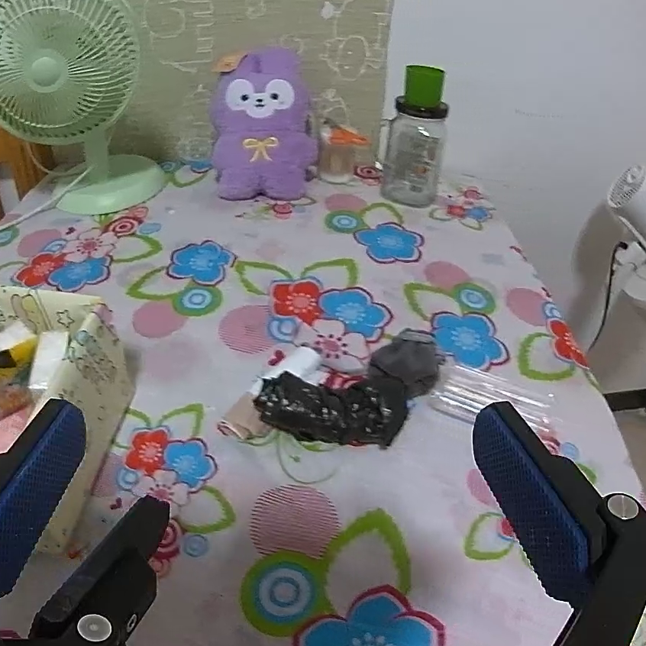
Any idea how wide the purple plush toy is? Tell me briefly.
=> Roughly 129 millimeters.
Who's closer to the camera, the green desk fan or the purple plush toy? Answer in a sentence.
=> The green desk fan is the nearer one.
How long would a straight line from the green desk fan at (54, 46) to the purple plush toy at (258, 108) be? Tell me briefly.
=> About 280 millimeters, straight-line.
